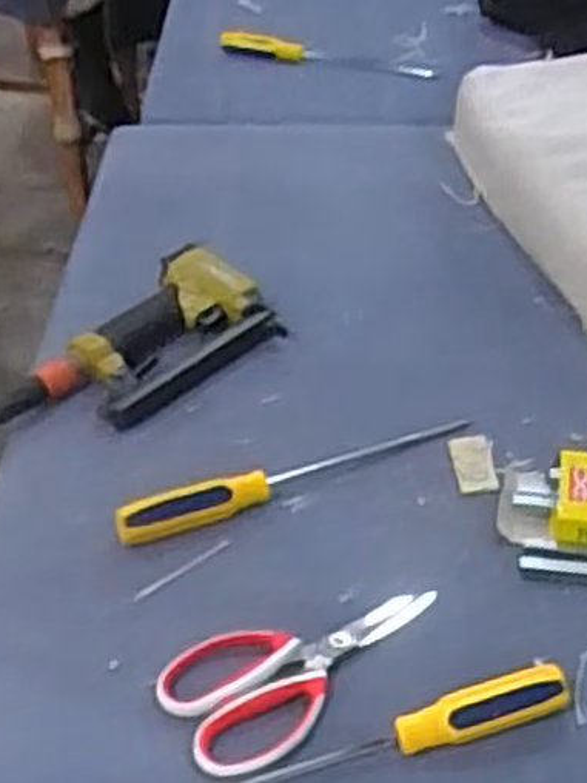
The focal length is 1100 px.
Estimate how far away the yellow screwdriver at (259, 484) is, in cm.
84.7
